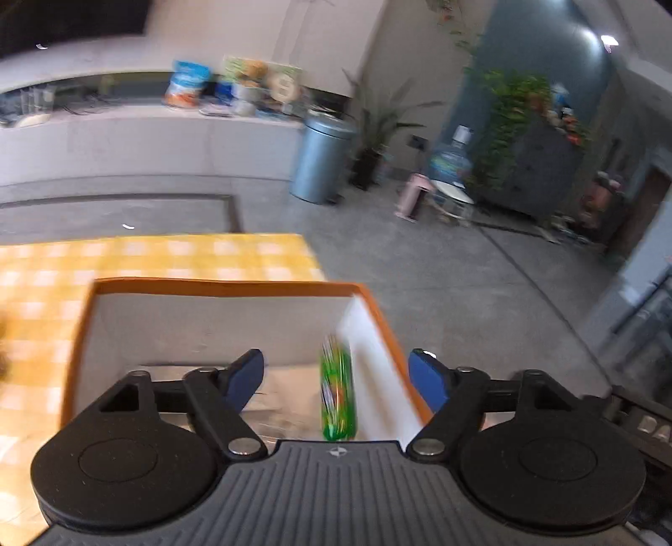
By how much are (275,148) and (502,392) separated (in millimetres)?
1539

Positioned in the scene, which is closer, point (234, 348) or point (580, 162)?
point (234, 348)

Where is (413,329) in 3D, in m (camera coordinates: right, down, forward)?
(0.248, 0.159, 1.014)

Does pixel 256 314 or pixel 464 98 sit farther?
pixel 464 98

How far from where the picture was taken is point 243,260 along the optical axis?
1.297 feet

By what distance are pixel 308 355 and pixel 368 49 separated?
178.5cm

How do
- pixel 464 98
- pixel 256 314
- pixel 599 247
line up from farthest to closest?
pixel 599 247 → pixel 464 98 → pixel 256 314

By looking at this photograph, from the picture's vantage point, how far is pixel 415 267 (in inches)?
51.47

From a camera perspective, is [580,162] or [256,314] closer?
[256,314]

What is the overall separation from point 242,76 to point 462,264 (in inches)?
56.78

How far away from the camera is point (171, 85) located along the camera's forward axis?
1.163m

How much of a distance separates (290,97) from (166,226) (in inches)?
36.27

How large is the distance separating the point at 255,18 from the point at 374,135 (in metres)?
0.938

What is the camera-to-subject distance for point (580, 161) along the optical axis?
7.375ft

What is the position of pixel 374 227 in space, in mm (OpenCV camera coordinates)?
(174, -258, 1466)

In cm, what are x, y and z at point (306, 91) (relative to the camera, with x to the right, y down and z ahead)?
(-17.0, -103.0, 148.0)

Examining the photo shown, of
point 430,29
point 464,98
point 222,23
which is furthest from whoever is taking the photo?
point 464,98

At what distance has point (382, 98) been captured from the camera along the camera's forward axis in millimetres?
1660

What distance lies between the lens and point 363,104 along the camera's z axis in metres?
1.650

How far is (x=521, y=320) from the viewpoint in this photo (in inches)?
50.37

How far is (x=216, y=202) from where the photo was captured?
4.013 feet

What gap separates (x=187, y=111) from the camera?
1.189 metres

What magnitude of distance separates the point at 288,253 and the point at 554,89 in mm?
2814
